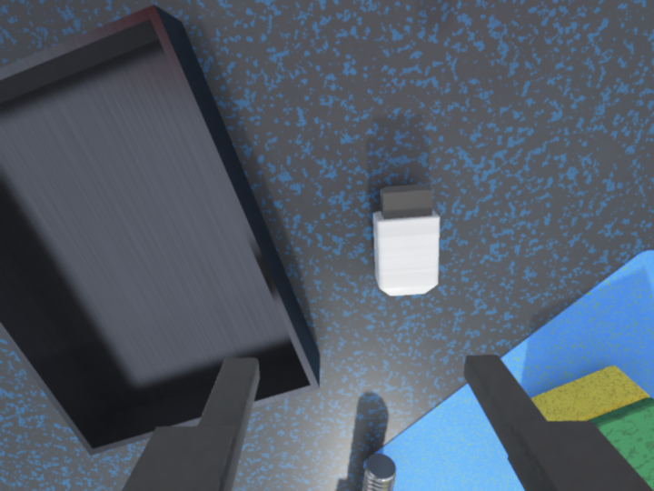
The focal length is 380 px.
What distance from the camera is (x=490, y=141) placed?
0.620 feet

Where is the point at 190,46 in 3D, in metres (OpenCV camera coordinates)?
(-0.061, -0.089, 0.170)

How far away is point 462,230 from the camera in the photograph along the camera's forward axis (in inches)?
8.04

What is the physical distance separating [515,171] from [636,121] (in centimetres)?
6.1

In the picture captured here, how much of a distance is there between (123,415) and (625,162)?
1.035 feet

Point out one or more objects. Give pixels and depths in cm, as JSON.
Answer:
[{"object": "sponge", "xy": [609, 413], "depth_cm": 20.9}, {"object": "plug", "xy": [406, 240], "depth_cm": 18.6}, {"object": "tray", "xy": [135, 237], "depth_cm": 20.0}]

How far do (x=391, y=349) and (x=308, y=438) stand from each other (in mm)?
85

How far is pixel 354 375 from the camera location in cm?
23.5

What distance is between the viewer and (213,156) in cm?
16.1

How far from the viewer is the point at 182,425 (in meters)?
0.208

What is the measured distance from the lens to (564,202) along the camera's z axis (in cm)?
20.0

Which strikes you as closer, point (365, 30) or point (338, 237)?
point (365, 30)

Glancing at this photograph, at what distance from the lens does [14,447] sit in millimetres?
251

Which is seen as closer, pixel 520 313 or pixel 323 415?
pixel 520 313

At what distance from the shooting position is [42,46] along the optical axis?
0.566 feet

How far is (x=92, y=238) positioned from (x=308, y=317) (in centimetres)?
12.3

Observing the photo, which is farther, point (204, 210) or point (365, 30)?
point (204, 210)

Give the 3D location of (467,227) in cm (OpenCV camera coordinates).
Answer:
(7.5, -0.9, 20.4)
